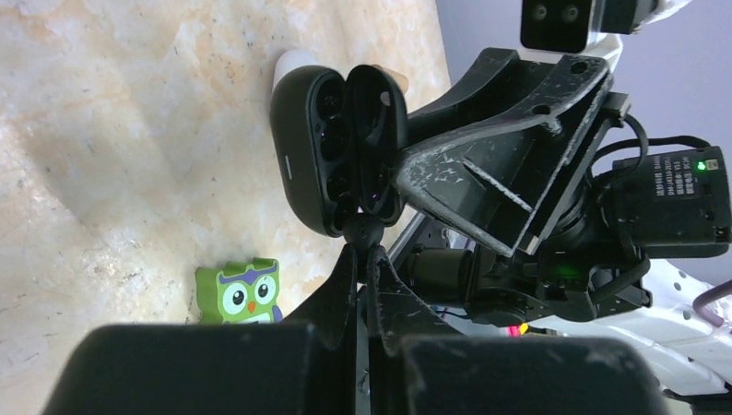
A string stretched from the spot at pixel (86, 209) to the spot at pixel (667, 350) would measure 45cm.
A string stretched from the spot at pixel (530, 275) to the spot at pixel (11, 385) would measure 33cm.
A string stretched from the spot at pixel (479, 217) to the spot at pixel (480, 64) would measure 9cm.
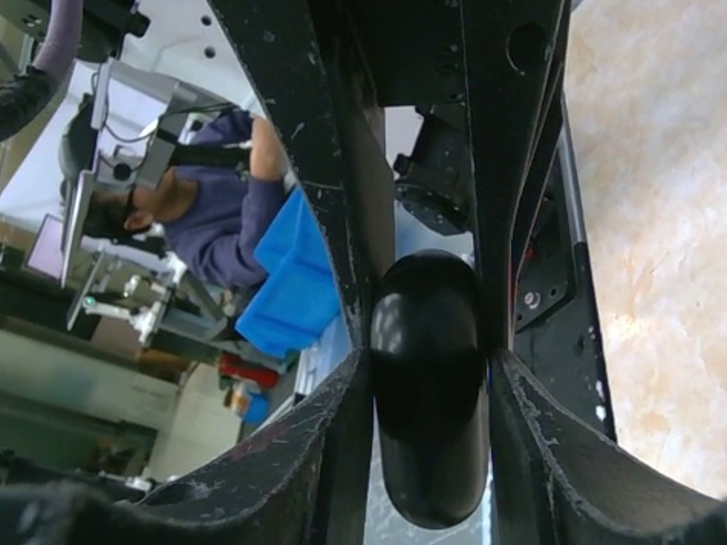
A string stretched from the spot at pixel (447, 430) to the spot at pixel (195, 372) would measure 513cm.
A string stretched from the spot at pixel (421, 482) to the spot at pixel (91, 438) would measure 547cm.
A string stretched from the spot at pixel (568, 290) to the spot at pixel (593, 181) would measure 10cm.
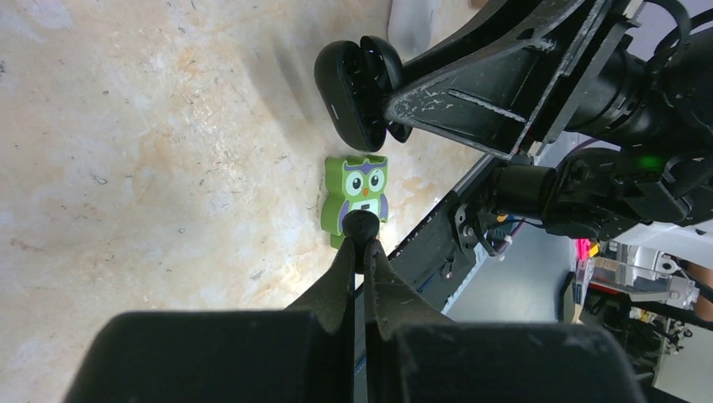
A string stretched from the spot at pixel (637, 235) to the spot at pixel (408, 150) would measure 23cm.
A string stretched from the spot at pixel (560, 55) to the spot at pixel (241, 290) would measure 23cm.
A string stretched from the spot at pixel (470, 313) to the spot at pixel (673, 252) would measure 23cm.
